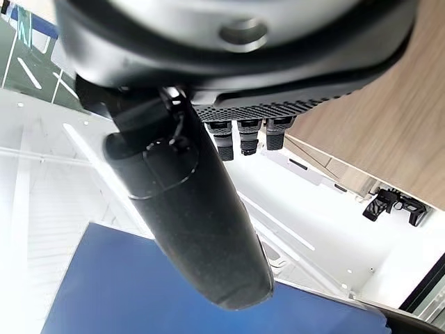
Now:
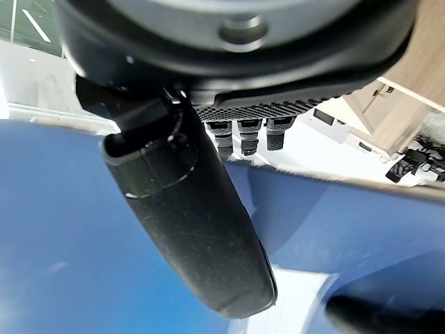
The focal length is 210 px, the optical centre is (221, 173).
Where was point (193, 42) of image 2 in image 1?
on the gripper
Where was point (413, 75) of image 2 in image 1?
[345, 152]
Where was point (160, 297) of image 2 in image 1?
out of view
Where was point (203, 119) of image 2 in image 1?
on the gripper
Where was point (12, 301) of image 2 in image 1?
out of view
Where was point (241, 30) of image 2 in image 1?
on the gripper
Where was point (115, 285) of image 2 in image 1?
out of view
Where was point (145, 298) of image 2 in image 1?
out of view
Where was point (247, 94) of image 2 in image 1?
on the gripper
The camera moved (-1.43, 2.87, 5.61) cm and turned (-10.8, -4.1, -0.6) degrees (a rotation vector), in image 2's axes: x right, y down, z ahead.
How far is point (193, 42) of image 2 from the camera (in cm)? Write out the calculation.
In image 1: it moves with the camera, so can't triangulate
Depth by eye ≈ 4.6 cm
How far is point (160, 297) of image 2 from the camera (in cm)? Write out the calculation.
In image 1: out of view, so can't triangulate
Depth by eye ≈ 14.0 cm
